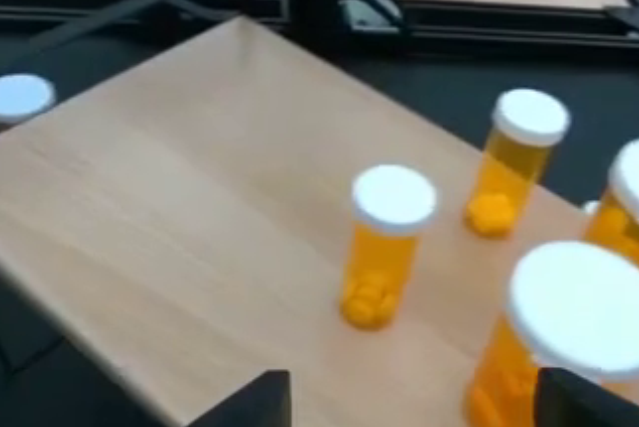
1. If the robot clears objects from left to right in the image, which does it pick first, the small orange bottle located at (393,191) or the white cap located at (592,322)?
The small orange bottle
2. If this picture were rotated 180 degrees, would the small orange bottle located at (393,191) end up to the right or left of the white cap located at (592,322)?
Right
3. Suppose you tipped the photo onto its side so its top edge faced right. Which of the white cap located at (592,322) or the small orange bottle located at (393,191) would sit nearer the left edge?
The white cap
